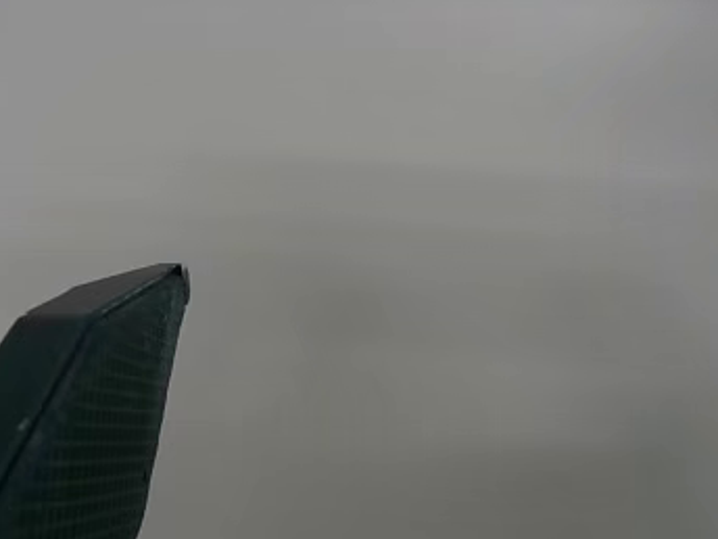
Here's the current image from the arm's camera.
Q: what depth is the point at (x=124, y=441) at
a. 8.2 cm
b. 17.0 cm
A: a. 8.2 cm
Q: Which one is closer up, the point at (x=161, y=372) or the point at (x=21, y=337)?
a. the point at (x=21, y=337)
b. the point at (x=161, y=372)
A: a. the point at (x=21, y=337)
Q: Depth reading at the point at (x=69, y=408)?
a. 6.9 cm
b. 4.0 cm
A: a. 6.9 cm
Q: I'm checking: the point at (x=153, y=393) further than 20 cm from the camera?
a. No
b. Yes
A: a. No
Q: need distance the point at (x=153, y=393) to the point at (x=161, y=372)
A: 0.4 cm
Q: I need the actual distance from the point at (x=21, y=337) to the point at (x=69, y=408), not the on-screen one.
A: 0.9 cm
